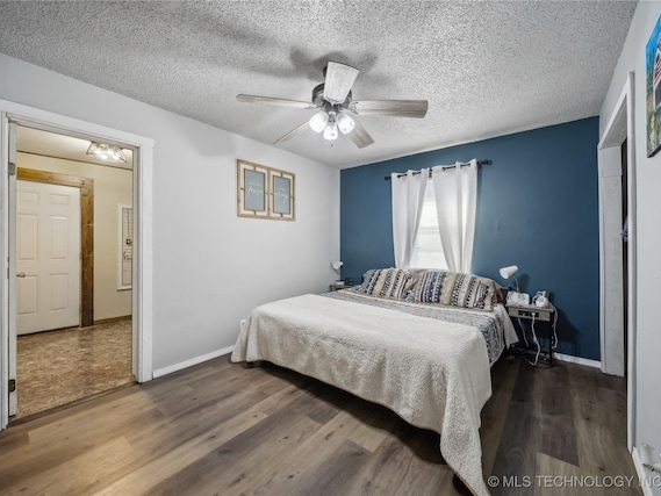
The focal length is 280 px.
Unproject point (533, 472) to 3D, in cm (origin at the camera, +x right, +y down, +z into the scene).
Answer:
(108, 119, 151)

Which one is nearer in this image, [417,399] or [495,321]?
[417,399]

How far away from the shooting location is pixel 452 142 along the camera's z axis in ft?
11.3

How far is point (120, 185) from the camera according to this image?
4.46 metres

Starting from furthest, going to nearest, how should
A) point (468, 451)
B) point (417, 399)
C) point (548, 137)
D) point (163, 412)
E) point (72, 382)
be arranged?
point (548, 137) > point (72, 382) > point (163, 412) > point (417, 399) > point (468, 451)

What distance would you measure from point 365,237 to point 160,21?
3.39 metres

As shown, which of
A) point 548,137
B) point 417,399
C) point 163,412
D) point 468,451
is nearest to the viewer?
point 468,451

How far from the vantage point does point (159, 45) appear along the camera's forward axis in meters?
1.79

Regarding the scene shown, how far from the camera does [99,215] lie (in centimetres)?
430

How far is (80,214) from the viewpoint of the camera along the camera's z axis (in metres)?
4.13

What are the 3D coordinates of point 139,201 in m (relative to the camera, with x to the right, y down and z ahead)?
(-1.68, -0.41, 2.47)

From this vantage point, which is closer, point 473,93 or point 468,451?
point 468,451

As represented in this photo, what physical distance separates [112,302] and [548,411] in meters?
5.58

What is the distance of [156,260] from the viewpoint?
258cm

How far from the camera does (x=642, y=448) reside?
138 centimetres

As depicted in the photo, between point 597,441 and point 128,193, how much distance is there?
6.02 metres

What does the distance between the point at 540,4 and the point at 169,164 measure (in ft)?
9.58

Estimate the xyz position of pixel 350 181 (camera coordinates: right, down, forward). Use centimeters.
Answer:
(32, -108, 459)

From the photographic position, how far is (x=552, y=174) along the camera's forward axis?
296cm

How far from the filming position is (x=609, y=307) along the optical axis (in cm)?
258

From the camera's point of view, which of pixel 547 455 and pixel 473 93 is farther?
pixel 473 93

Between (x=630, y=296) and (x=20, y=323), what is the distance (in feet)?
19.9

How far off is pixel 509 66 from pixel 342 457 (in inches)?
109
